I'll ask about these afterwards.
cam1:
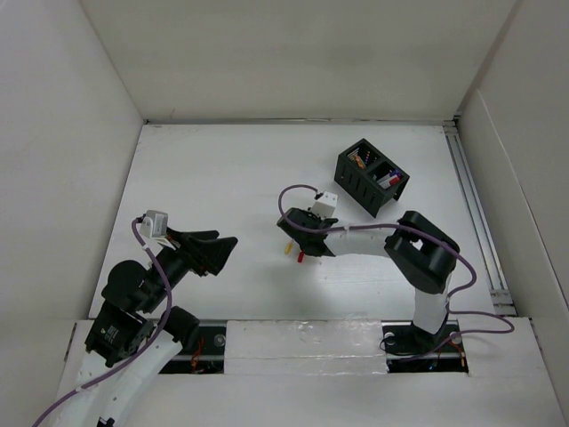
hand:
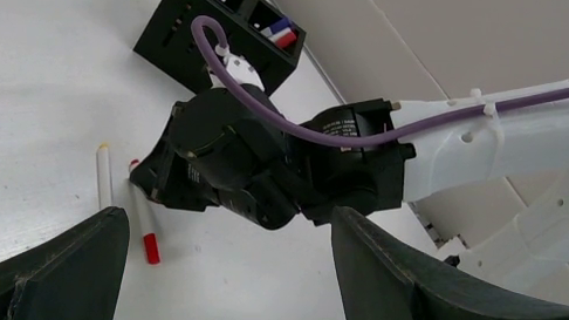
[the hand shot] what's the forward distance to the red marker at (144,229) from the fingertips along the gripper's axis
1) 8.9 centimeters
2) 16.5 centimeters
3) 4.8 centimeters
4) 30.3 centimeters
2
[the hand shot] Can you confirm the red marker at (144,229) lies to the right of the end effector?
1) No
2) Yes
1
